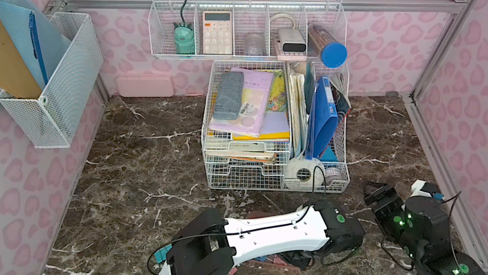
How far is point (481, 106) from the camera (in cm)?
95.4
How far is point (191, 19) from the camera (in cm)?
89.6
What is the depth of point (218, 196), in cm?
97.1
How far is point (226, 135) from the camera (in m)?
0.854
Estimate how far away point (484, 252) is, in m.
0.905
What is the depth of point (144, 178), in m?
1.014
